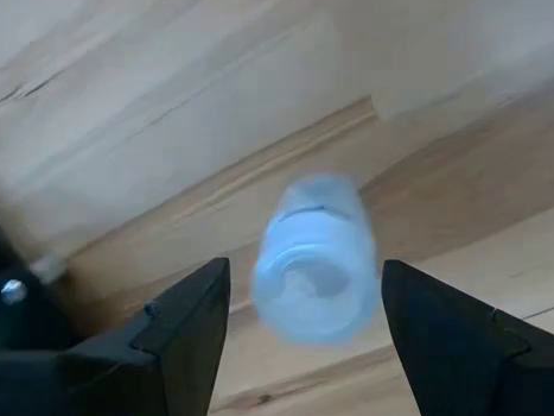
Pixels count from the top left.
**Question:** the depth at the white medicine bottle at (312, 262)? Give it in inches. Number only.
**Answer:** 3.9

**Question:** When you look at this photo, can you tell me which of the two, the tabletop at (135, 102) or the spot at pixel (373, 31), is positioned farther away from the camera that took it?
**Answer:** tabletop at (135, 102)

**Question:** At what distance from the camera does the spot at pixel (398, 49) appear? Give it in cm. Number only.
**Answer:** 12.8

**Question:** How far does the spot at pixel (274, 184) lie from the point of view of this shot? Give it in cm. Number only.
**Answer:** 14.9

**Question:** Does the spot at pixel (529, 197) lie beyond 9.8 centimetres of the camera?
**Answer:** yes

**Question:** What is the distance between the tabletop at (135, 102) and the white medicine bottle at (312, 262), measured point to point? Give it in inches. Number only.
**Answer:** 3.8

